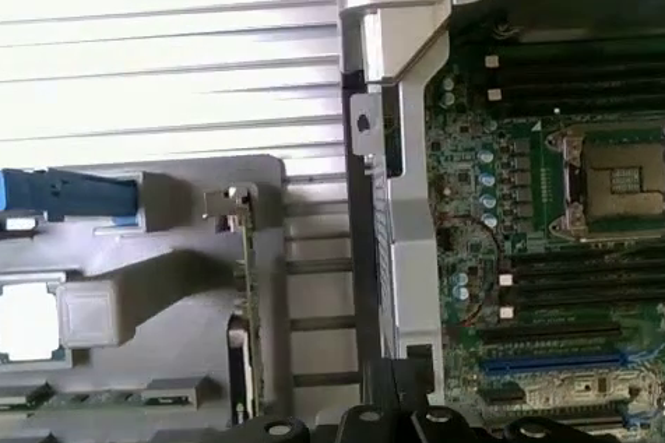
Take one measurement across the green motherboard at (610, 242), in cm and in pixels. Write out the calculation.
True size: about 25.7 cm
Opposite edges: (610, 41), (610, 432)
Size in the image = 432 - 41 = 391 px
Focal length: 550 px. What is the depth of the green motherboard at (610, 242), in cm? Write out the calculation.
Distance from the camera = focal length * true size / size in the image = 550 * 25.7 / 391 = 36.2 cm
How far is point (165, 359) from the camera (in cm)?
37.2
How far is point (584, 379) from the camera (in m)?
0.36
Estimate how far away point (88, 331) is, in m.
0.23
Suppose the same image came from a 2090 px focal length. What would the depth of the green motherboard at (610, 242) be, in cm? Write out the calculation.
Distance from the camera = focal length * true size / size in the image = 2090 * 25.7 / 391 = 137.4 cm
